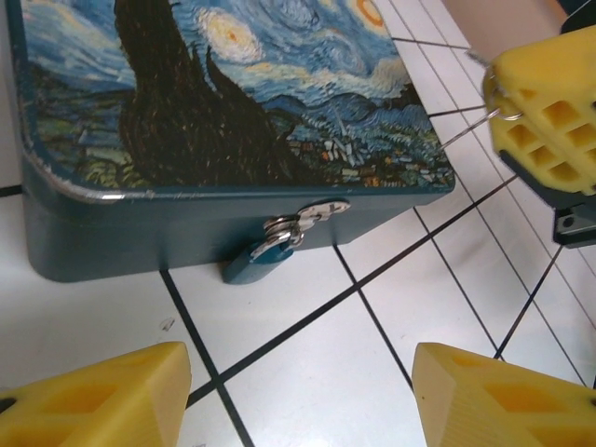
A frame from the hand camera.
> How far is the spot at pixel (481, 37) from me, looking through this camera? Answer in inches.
About 23.5 in.
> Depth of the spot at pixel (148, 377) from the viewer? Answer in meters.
Somewhere near 0.072 m.
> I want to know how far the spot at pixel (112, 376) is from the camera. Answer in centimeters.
Estimated at 7.2 cm.
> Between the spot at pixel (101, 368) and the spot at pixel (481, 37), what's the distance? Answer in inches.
27.9 in or so.
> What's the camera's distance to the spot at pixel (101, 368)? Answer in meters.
About 0.076 m.
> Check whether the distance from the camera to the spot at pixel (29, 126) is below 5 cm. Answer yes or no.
no
